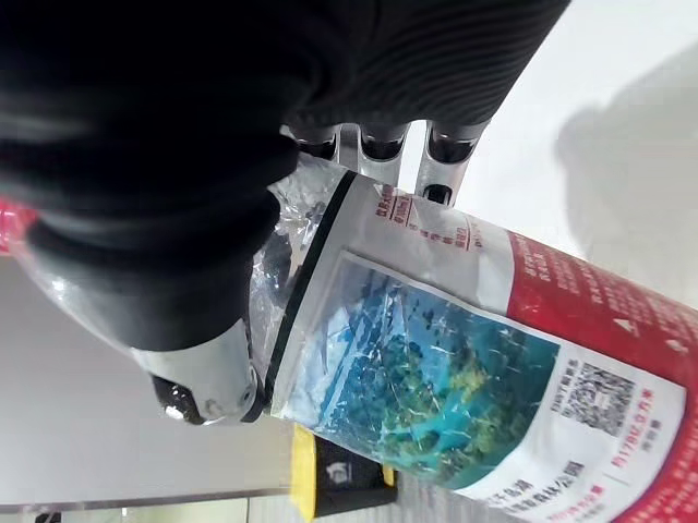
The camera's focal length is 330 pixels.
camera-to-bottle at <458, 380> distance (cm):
8
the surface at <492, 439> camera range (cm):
8
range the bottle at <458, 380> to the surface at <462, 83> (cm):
7
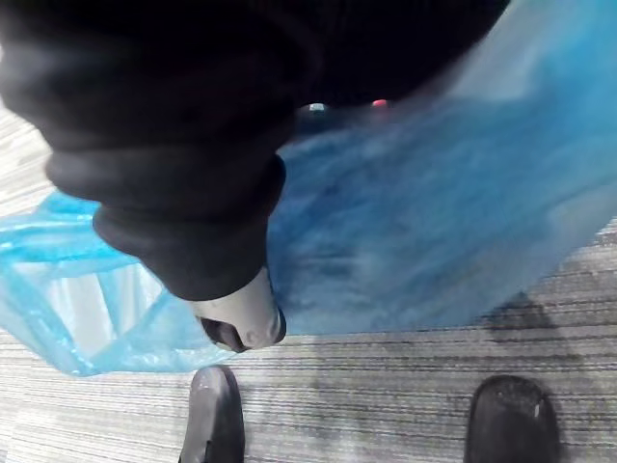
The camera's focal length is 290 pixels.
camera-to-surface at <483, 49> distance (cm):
14
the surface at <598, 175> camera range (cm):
13
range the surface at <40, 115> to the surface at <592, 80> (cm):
20
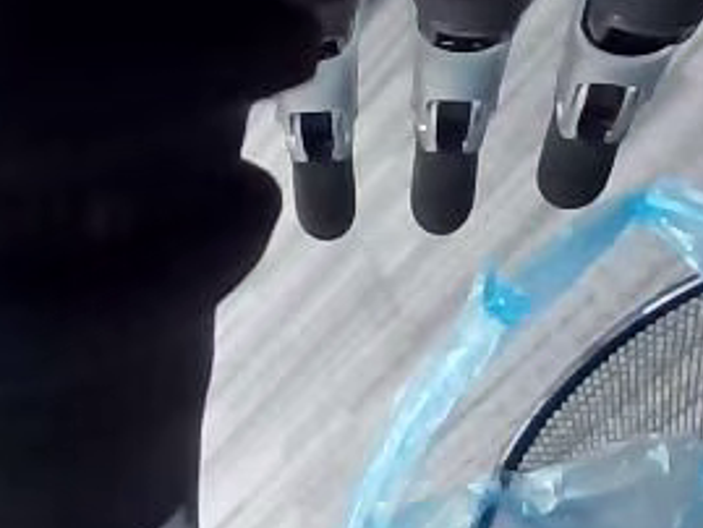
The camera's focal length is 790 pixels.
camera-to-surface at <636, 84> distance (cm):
16
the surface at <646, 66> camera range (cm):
15
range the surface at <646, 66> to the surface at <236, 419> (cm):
95
